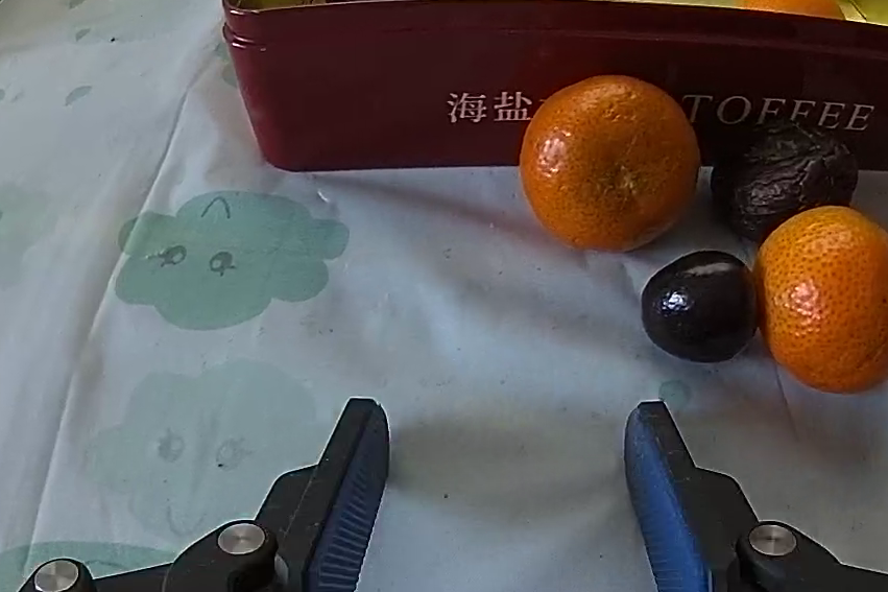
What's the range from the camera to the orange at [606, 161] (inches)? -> 5.3
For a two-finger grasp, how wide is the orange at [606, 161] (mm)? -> 41
